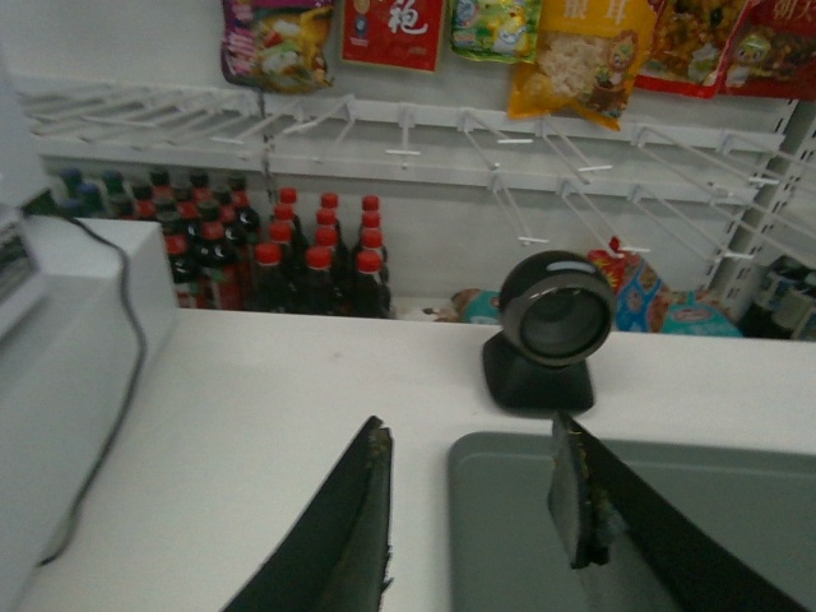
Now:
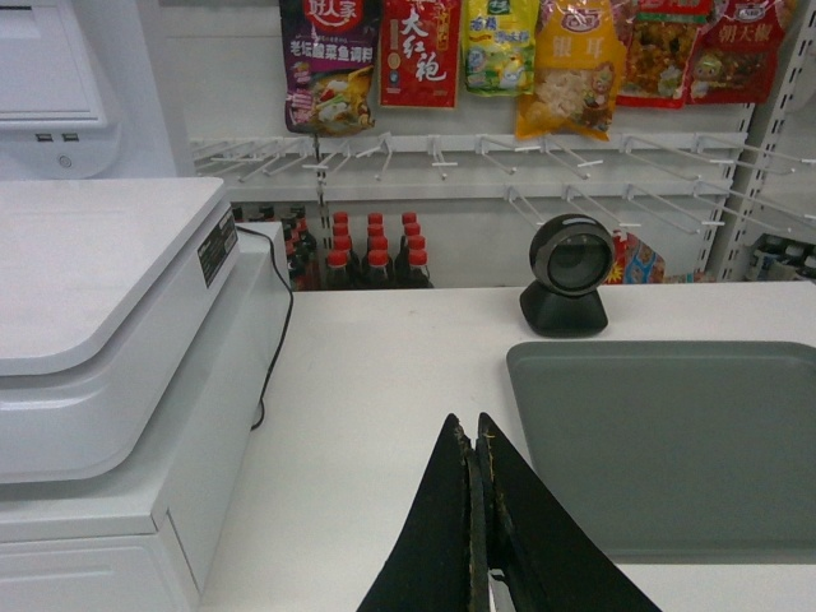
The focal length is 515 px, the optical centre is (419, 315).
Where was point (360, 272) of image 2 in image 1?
[300, 270]
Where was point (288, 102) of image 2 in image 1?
[225, 44]
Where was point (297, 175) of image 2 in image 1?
[238, 137]
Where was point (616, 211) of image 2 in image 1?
[617, 214]
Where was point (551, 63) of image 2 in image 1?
[560, 25]
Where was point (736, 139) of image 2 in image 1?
[769, 142]
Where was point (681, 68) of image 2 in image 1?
[719, 47]
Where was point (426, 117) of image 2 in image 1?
[400, 80]
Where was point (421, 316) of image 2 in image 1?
[348, 364]
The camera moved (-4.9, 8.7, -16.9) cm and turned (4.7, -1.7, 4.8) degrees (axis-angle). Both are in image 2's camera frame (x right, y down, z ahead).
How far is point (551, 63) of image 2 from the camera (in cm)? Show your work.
Match in image 1: (560, 25)
Lens distortion: small
Without the rotation = (560, 25) rotated by (-4.7, 1.7, -4.8) degrees = (548, 65)
Shift in x = 548 - 551 = -3 px, too small to triangulate
Depth ≈ 93.6 cm
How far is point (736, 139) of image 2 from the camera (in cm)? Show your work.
Match in image 1: (769, 142)
Lens distortion: small
Without the rotation = (769, 142) rotated by (-4.7, 1.7, -4.8) degrees = (768, 156)
Shift in x = 768 - 736 = 32 px
Pixels from centre = 768 - 419 = 349 px
Depth = (focal length * move right - pixels from centre * move ahead) / shift = (515 * (-4.9) - 349 * (-16.9)) / 32 = (-2523.5 - (-5898.1)) / 32 = 3374.6 / 32 = 105.5 cm
